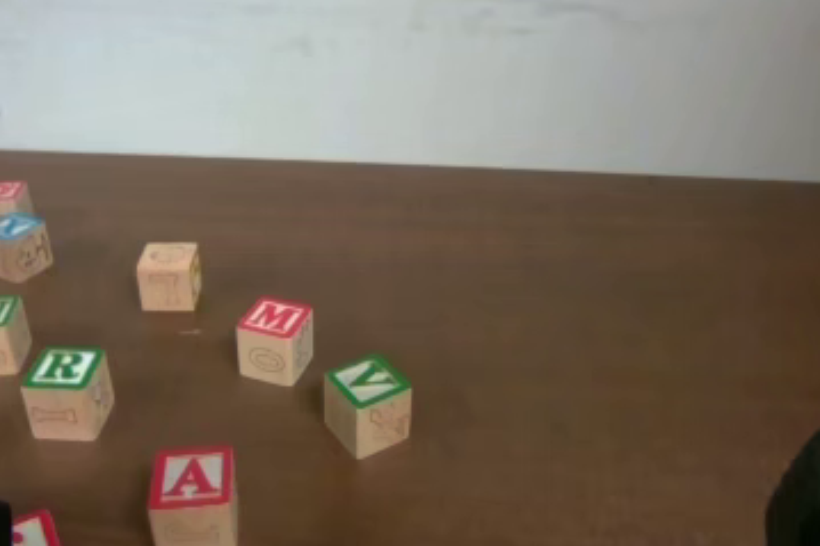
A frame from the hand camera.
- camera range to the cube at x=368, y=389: 12.9 in
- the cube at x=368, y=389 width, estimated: 1.6 in
